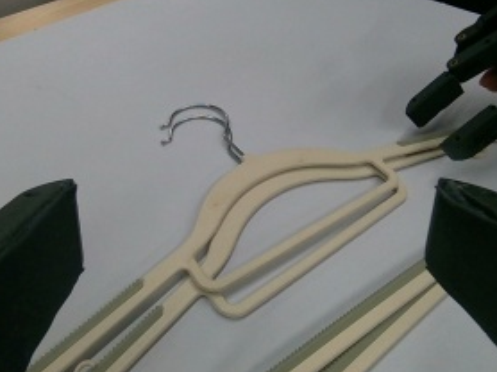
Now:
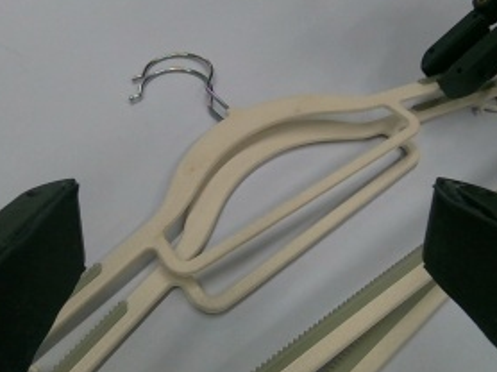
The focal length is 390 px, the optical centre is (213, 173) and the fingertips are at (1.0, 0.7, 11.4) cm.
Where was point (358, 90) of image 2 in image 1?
[354, 147]
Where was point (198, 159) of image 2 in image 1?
[220, 196]
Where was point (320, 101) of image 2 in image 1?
[320, 154]
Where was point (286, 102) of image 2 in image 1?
[292, 153]
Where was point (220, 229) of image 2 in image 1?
[239, 252]
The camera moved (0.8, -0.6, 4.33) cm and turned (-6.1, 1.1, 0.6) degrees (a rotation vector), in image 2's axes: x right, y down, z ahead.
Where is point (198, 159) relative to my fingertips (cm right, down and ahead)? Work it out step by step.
Match in image 1: (220, 196)
Lens distortion: small
Without the rotation = (220, 196) rotated by (6.1, -1.1, -0.6) degrees = (213, 154)
Shift in x = 213 - 198 = 15 px
Pixels from centre = 213 - 213 = 0 px
Depth = (focal length * move right - pixels from centre * move ahead) / shift = (390 * 0.8 - 0 * 4.33) / 15 = (312 - 0) / 15 = 312 / 15 = 20.8 cm
Right of the camera = (x - centre x) * depth / focal length = (198 - 213) * 20.8 / 390 = -0.8 cm
Down from the camera = (y - centre y) * depth / focal length = (159 - 173) * 20.8 / 390 = -0.7 cm
From the fingertips = (right, down, depth) - fingertips = (-0.8, -0.7, 20.8) - (1.0, 0.7, 11.4) = (-1.8, -1.4, 9.4) cm
Between the fingers? no
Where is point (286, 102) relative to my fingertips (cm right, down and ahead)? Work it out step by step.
Match in image 1: (292, 153)
Lens distortion: small
Without the rotation = (292, 153) rotated by (6.1, -1.1, -0.6) degrees = (285, 110)
Shift in y = 110 - 102 = 8 px, too small to triangulate
Estimated depth ≈ 23.3 cm
Right of the camera = (x - centre x) * depth / focal length = (286 - 213) * 23.3 / 390 = 4.4 cm
Down from the camera = (y - centre y) * depth / focal length = (102 - 173) * 23.3 / 390 = -4.2 cm
From the fingertips = (right, down, depth) - fingertips = (4.4, -4.2, 23.3) - (1.0, 0.7, 11.4) = (3.4, -4.9, 11.9) cm
Between the fingers? no
